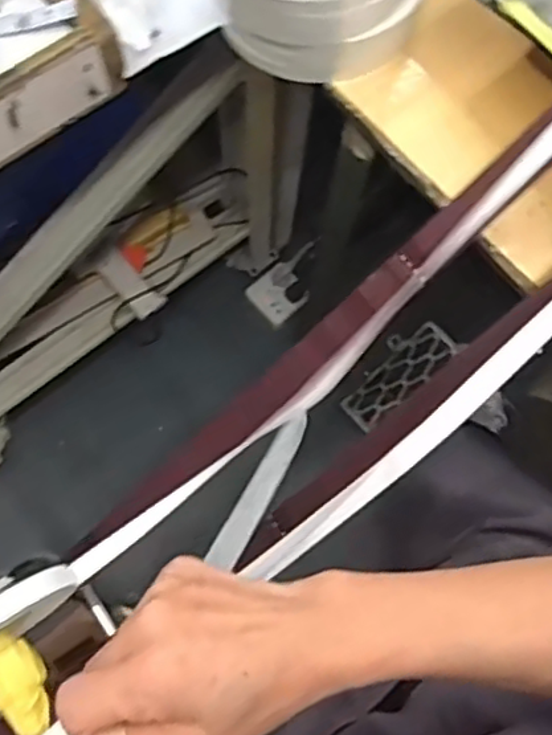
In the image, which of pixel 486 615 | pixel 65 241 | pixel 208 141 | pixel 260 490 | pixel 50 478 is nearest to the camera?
pixel 486 615

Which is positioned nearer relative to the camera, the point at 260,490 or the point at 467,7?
the point at 260,490

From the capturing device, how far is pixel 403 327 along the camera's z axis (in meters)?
1.247

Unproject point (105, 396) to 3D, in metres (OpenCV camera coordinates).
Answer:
(-0.300, 0.050, 1.307)

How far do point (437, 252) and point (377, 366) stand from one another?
0.733 meters

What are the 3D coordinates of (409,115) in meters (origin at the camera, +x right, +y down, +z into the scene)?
(0.106, -0.199, 0.569)

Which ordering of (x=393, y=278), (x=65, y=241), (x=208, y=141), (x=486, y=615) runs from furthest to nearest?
(x=208, y=141) > (x=65, y=241) > (x=393, y=278) > (x=486, y=615)

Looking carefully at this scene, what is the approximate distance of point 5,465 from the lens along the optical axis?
124.9 centimetres

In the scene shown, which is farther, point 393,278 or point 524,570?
point 393,278

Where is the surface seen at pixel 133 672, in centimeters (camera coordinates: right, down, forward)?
(-5.3, 11.3, 28.3)

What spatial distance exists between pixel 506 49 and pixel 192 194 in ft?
2.147

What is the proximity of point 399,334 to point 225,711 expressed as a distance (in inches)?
39.35

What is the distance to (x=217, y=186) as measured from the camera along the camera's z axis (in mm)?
1143

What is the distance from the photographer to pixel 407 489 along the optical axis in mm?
734

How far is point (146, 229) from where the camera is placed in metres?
1.064

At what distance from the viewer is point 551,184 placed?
544 mm

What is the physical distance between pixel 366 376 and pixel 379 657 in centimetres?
94.4

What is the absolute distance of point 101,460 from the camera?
1.303 m

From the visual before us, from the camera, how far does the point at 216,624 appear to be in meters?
0.300

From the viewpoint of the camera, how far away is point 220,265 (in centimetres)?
137.3

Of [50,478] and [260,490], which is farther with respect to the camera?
[50,478]

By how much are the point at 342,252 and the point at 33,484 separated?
2.304ft

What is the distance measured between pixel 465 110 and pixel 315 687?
444 mm
